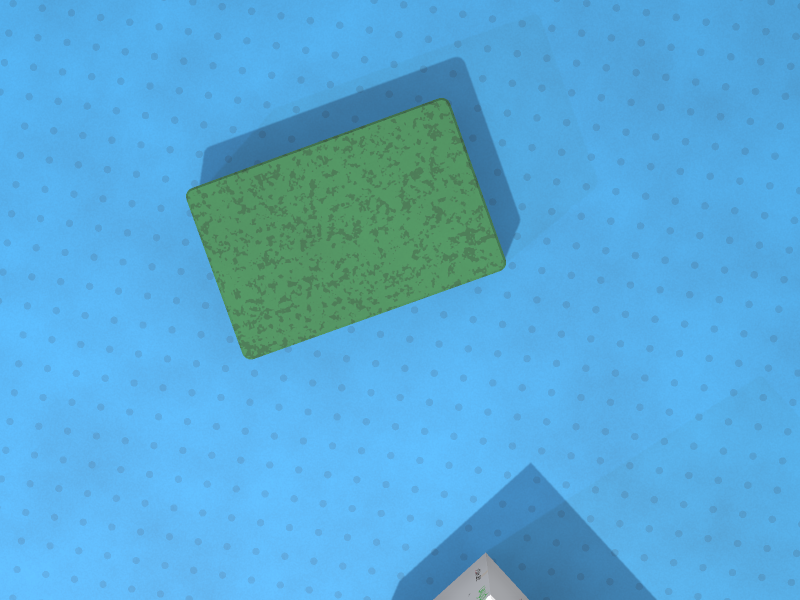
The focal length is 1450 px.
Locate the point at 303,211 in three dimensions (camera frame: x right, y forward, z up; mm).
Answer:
(-38, 572, 35)

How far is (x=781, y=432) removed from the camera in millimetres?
597

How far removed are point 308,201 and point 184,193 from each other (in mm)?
61

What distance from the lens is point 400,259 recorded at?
0.571 metres

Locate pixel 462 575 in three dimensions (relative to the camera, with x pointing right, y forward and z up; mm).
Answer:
(26, 599, -114)

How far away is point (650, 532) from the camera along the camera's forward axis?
23.64 inches

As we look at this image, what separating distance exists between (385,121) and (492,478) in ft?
0.506

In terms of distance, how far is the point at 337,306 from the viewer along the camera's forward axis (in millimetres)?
573

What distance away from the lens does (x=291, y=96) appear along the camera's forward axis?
59.8 centimetres

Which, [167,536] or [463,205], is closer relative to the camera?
[463,205]

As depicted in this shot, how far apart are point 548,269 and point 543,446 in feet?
0.241

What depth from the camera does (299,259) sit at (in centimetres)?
57.3

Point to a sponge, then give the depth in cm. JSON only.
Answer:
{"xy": [346, 229], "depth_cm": 57.2}

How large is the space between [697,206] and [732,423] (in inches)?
3.57

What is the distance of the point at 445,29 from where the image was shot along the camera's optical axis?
594 mm

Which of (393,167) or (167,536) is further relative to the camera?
(167,536)

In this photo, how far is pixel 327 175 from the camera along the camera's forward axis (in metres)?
0.571
